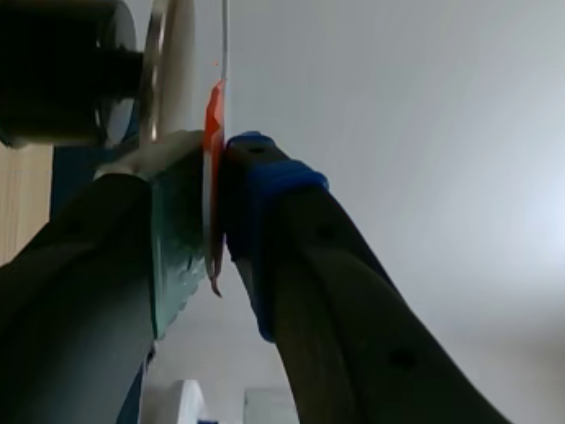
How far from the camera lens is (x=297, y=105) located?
1.47m

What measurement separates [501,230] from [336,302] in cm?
196.3

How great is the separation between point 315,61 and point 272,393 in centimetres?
189.1

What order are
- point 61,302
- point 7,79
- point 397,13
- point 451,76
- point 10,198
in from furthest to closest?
1. point 451,76
2. point 397,13
3. point 10,198
4. point 7,79
5. point 61,302

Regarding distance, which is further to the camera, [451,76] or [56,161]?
[451,76]

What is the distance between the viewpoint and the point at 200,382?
2833 millimetres

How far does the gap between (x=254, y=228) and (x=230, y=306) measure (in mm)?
2673

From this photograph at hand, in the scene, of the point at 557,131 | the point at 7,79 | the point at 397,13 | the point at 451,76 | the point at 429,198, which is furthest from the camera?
the point at 429,198

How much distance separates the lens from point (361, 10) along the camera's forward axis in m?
1.21

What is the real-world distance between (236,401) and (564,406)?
1372 mm

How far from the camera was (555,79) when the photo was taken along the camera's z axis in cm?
135.4

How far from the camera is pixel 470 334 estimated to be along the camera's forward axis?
2.72 metres

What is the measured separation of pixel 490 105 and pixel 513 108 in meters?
0.05

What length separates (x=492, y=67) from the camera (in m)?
1.33

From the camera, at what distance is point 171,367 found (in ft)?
9.38

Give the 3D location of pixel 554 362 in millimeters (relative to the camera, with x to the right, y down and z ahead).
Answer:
(1174, 646, 2845)

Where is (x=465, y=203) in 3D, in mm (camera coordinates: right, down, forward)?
(512, -25, 1800)

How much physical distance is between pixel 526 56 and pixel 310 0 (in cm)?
47.1

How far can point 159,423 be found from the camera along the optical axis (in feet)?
7.98

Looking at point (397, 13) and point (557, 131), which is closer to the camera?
point (397, 13)

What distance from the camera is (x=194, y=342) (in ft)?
9.52

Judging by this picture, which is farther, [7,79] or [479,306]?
[479,306]

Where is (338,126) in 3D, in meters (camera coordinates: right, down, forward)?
(0.133, -0.206, 1.528)
